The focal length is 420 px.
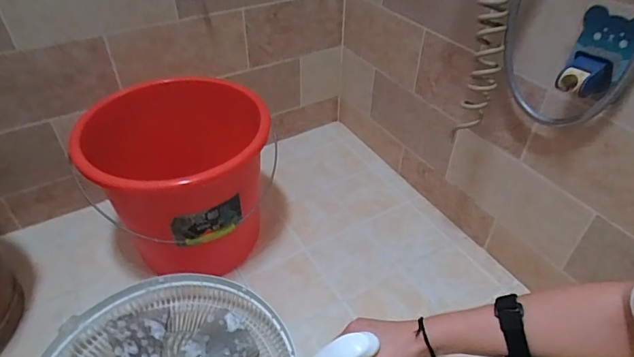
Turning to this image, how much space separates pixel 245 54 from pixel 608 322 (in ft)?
2.96

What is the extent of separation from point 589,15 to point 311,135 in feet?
2.59

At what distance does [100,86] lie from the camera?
36.00 inches

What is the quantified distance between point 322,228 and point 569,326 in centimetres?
64.4

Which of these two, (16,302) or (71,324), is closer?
(71,324)

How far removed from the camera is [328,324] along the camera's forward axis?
32.25 inches

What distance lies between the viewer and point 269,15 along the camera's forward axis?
1020mm

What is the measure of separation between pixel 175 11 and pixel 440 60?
1.900 ft

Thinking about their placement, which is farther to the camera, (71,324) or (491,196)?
(491,196)

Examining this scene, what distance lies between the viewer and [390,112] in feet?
3.65

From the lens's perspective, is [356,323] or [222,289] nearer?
[356,323]

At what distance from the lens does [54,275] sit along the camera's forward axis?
90.4 centimetres

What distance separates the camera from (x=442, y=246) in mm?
975

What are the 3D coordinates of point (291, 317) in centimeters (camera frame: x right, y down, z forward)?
(-4.9, 26.9, 81.8)

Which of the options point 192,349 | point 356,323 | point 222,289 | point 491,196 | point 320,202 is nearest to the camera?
point 356,323

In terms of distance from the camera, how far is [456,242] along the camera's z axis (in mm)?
988

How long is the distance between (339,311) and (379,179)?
410mm

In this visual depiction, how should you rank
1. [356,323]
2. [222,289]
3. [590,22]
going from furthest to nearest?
[222,289] → [590,22] → [356,323]

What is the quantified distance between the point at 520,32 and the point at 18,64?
904 mm

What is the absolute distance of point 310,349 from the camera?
2.560 feet

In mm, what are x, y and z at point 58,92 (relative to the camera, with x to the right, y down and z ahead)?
(-537, -178, 880)

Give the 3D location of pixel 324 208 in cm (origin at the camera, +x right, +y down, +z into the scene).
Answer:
(2.0, 7.5, 106.8)

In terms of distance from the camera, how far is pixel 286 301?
2.755 feet
